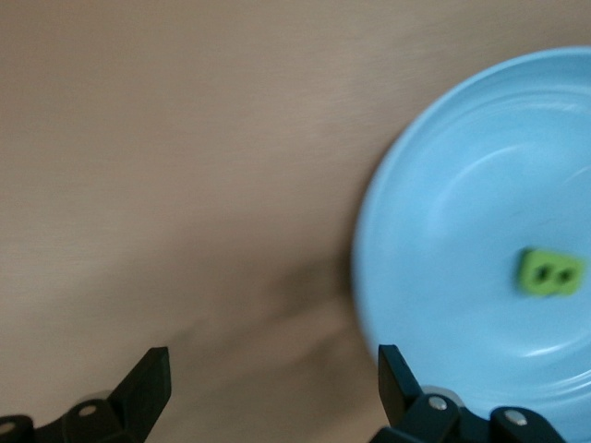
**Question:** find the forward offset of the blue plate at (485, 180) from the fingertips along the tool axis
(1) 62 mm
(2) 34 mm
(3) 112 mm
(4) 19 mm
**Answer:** 2

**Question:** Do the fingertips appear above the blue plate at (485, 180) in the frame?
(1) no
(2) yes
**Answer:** 1

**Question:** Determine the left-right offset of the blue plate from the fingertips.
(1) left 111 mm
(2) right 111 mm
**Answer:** 2

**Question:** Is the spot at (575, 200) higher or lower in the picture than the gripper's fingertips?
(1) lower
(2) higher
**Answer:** 2

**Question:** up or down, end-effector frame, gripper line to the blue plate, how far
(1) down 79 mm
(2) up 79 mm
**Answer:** 2

